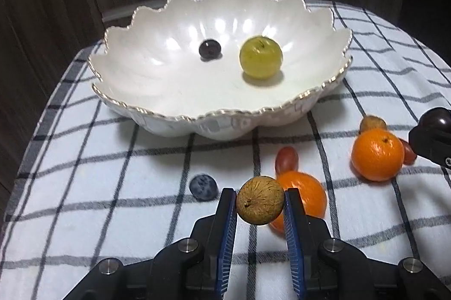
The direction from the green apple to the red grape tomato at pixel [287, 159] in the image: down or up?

down

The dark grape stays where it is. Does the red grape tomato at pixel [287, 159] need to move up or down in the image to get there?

up

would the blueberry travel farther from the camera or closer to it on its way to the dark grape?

farther

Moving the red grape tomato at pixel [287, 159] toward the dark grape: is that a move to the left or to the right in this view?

left

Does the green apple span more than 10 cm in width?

No.

